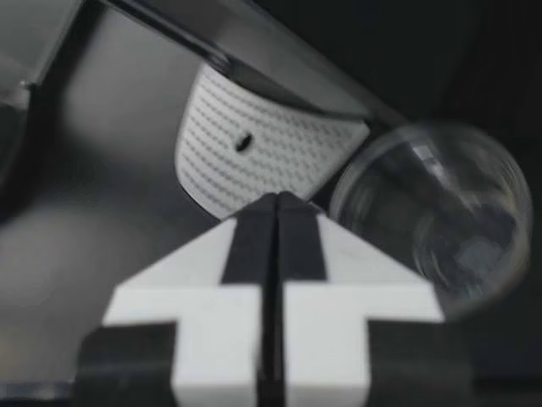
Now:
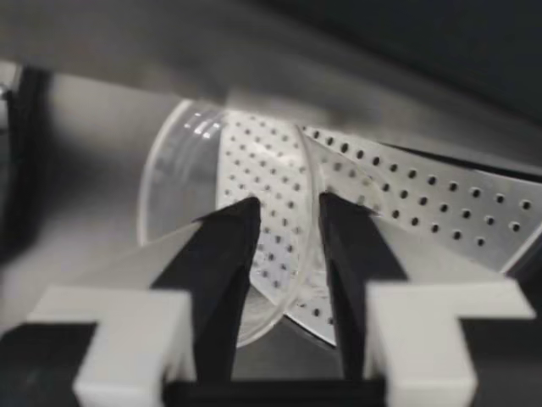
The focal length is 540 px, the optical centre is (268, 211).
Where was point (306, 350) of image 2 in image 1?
hidden
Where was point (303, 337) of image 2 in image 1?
hidden
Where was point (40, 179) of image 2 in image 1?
[42, 148]
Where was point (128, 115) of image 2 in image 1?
[121, 98]
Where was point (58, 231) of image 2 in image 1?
[50, 185]
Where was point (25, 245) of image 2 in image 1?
[20, 199]
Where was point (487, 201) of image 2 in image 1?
[327, 130]
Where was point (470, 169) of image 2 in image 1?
[321, 113]
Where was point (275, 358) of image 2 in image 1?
hidden
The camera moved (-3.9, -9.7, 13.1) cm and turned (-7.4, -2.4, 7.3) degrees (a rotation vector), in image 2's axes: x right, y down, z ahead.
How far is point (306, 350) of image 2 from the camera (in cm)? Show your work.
Match in image 1: hidden, so can't triangulate
Depth by eye ≈ 27.6 cm
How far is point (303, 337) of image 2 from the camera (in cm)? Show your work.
Match in image 1: hidden, so can't triangulate
Depth by eye ≈ 27.7 cm
